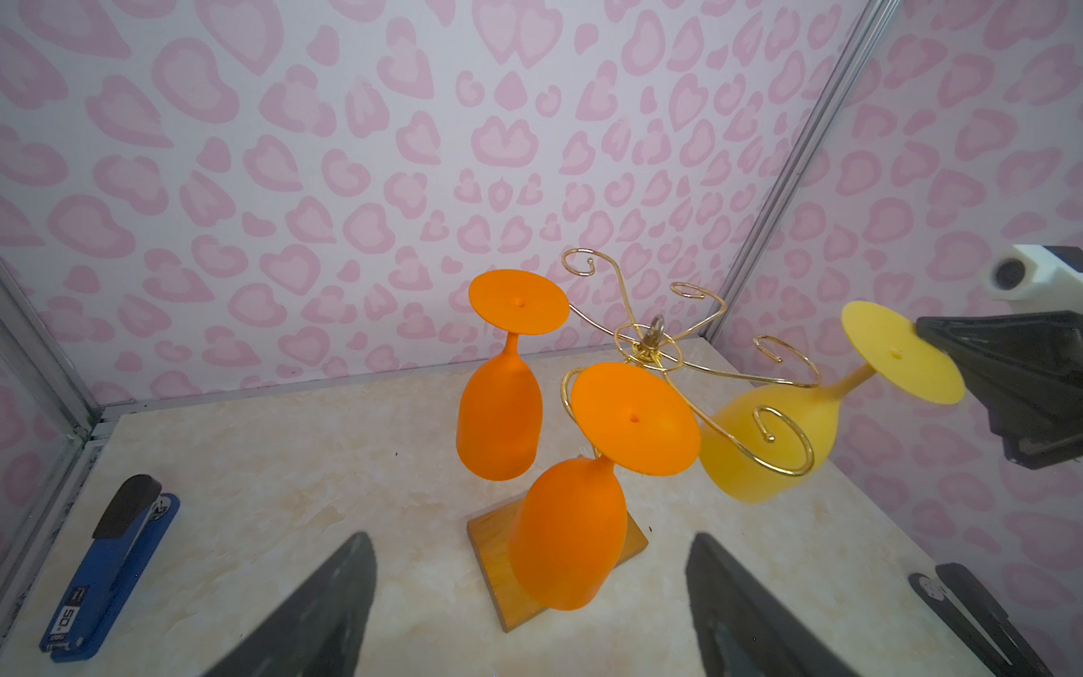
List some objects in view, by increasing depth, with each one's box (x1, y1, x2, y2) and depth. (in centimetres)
1. orange wine glass: [508, 363, 701, 610]; 26.0 cm
2. orange wine glass: [456, 270, 570, 481]; 33.1 cm
3. blue stapler: [39, 474, 180, 662]; 39.9 cm

